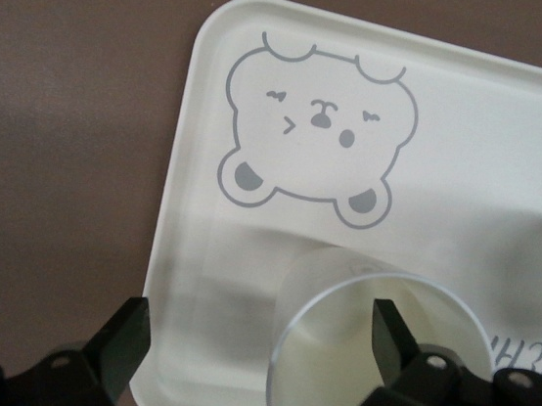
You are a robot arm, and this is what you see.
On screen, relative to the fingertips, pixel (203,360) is lower.
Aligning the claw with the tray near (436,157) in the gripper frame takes 0.093 m right and 0.068 m up.
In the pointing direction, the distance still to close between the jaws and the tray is 0.049 m.
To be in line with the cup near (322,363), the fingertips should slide 0.029 m right.
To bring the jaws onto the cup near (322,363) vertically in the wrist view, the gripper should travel 0.034 m down.
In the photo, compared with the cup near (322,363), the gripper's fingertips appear higher.
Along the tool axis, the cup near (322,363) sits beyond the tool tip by 0.023 m.
